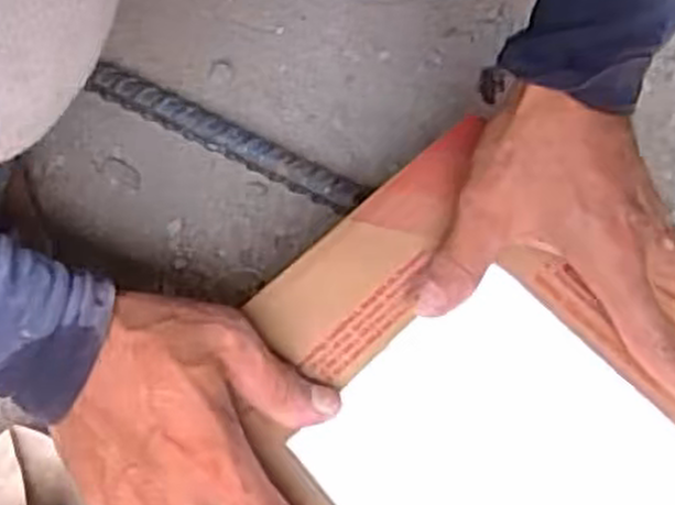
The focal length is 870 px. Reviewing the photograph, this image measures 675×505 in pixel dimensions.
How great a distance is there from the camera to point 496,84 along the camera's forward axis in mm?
636

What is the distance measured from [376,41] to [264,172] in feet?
0.507

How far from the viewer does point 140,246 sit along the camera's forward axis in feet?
1.739

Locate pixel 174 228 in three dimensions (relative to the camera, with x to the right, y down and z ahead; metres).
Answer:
(-0.101, -0.015, 0.535)

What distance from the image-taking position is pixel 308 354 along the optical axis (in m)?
0.426

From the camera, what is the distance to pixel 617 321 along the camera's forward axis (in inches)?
16.90

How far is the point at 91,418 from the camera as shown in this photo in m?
0.365

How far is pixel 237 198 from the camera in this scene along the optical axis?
0.559 meters

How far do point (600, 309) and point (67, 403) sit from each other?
9.78 inches

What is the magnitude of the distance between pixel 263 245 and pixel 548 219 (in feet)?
0.650

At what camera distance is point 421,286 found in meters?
0.436

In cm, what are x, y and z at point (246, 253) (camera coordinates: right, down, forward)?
(-5.8, 0.0, 54.9)

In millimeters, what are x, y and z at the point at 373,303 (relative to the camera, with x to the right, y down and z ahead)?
(15, 23, 440)

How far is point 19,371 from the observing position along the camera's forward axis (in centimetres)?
35.5

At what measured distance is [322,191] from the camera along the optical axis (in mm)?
553
